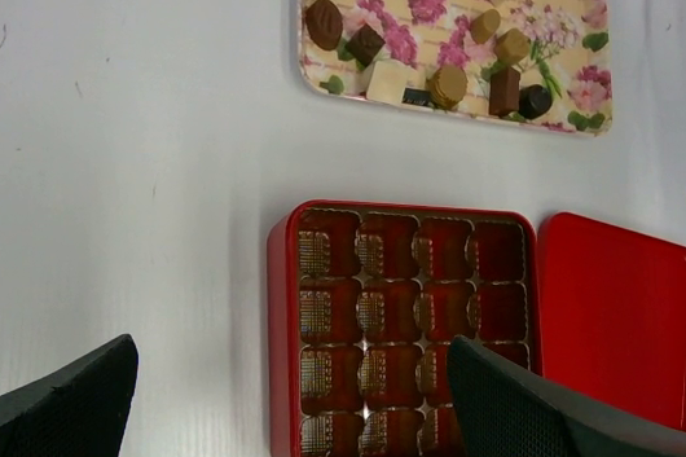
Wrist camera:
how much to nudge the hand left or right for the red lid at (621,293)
right by 0.290 m
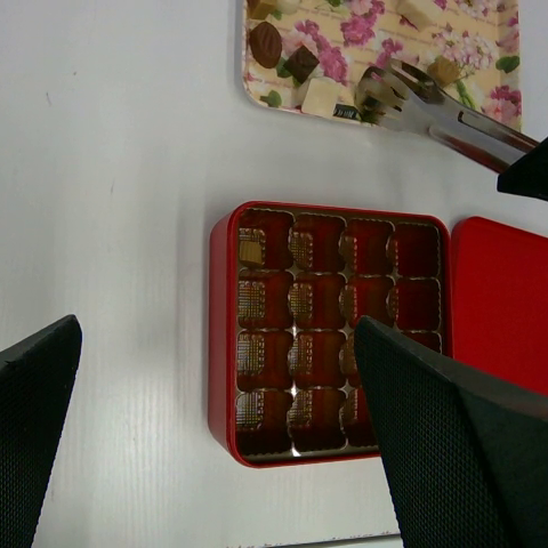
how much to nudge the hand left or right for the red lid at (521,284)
right by 0.296 m
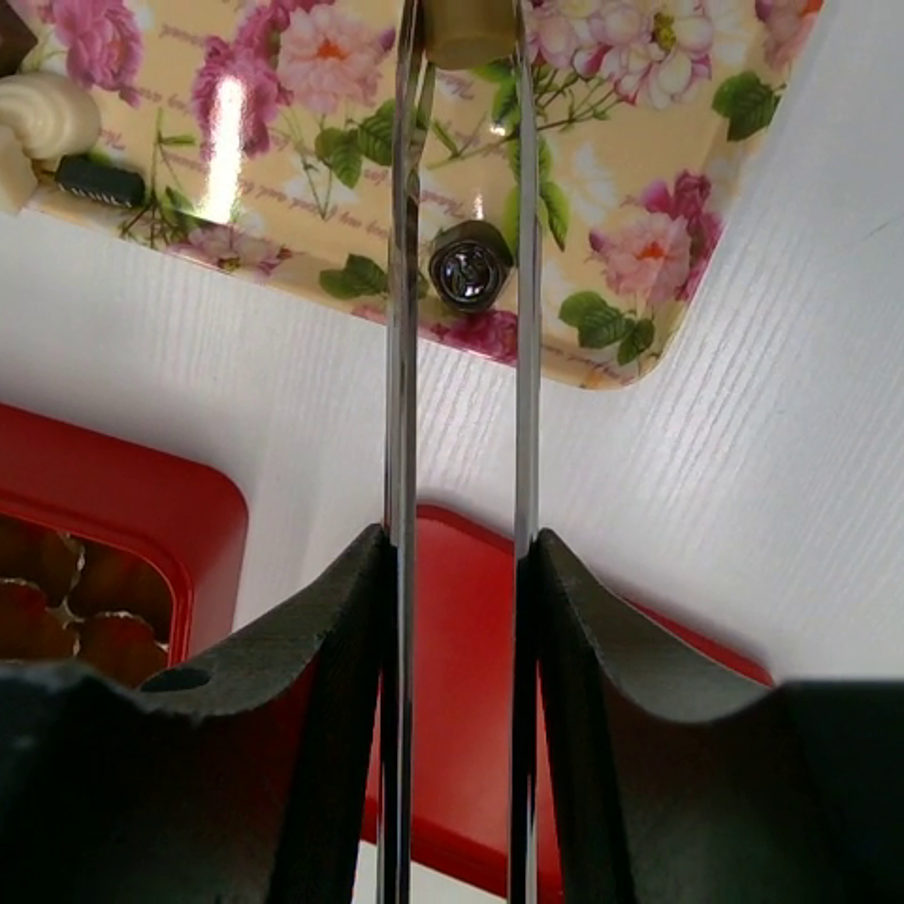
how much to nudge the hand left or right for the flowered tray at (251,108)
left by 0.069 m
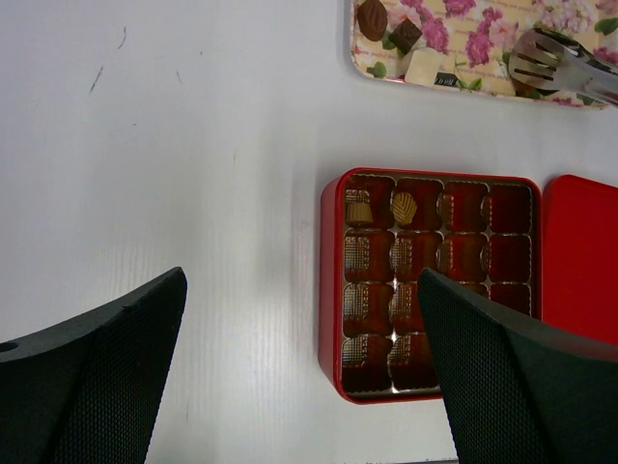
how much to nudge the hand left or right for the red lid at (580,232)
right by 0.288 m
